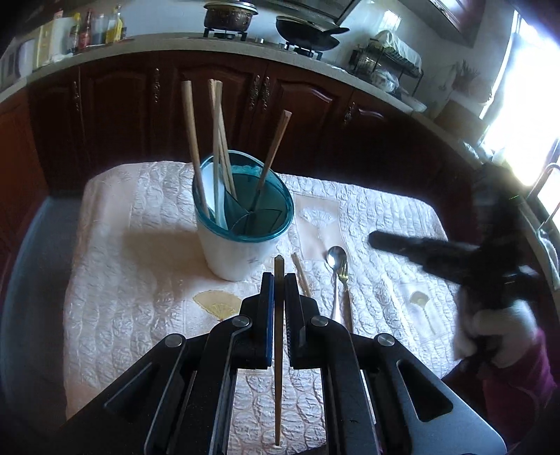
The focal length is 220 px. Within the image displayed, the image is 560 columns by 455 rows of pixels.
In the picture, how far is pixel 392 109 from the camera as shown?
870mm

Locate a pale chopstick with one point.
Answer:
(279, 336)

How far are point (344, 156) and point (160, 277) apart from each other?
41.89 inches

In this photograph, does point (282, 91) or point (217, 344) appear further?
point (282, 91)

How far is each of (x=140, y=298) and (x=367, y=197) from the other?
481mm

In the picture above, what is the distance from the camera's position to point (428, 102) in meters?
1.12

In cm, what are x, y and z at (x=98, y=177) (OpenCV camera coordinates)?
(-34.7, -10.1, 30.5)

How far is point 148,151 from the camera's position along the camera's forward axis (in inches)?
32.03

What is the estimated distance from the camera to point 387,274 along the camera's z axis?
390mm

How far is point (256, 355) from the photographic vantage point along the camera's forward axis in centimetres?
6.7

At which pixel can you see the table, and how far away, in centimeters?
[104, 280], 22.5 centimeters

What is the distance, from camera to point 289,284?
110 millimetres

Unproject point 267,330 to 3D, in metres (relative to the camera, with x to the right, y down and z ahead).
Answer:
(-0.004, 0.039, 0.078)

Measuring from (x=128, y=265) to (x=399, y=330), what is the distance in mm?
447

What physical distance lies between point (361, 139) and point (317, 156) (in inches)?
10.20

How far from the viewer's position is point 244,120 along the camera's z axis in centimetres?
82.8

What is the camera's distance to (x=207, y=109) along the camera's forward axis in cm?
74.7

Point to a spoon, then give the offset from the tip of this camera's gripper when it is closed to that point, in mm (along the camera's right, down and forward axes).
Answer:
(335,259), offset (105, 18, 243)

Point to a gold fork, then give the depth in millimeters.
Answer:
(345, 280), 356 millimeters

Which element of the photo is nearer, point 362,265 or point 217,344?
point 217,344

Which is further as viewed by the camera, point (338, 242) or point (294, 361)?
point (338, 242)
